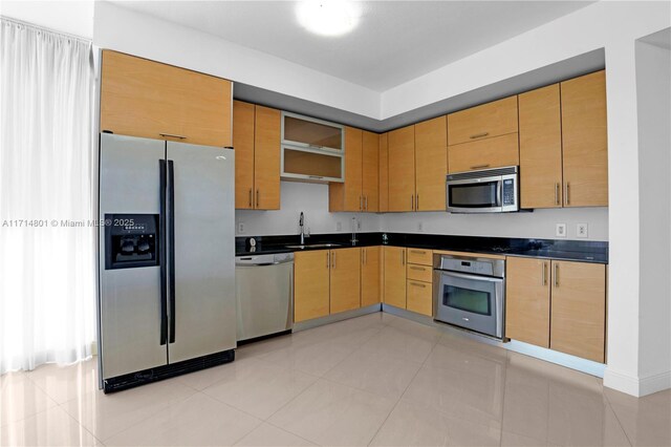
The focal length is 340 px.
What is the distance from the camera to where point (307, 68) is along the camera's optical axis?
349cm

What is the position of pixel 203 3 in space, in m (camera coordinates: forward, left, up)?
(2.48, 0.95, 1.59)

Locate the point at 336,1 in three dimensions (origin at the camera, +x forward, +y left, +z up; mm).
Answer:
(2432, -4, 1575)

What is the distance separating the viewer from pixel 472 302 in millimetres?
3379

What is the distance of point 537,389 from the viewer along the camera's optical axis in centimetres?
239

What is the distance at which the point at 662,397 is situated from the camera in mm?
2285

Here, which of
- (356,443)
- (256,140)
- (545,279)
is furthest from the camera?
(256,140)

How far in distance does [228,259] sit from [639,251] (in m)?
2.98

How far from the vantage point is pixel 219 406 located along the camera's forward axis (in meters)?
2.16

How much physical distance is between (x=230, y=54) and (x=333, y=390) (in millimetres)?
2860

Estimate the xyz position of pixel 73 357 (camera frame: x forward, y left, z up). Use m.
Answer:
(2.85, 2.18, -1.11)

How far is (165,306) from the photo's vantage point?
2.54 m

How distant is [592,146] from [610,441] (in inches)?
80.0

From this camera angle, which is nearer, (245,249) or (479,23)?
(479,23)

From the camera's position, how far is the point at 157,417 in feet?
6.73

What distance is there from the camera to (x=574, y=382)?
2.50m

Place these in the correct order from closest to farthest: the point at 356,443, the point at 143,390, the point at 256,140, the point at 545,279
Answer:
the point at 356,443
the point at 143,390
the point at 545,279
the point at 256,140

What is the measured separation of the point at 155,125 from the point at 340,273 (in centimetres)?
236

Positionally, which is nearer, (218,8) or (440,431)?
(440,431)

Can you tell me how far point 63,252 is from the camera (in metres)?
2.84

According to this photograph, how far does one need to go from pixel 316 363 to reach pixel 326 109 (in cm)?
259

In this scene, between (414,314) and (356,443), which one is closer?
(356,443)

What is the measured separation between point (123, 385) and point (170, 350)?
0.35m
